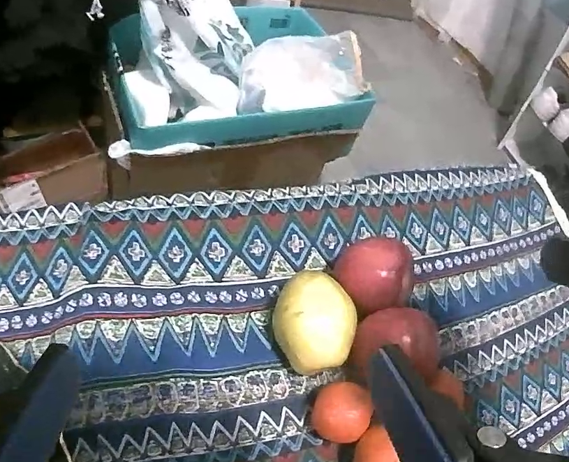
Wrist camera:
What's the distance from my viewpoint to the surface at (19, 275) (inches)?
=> 12.1 inches.
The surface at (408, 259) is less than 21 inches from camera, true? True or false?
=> True.
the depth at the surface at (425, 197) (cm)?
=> 46.2 centimetres.
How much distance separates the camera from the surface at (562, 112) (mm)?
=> 1025 millimetres.
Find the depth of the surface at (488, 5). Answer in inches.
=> 57.2 inches.
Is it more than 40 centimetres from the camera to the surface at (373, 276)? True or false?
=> False.
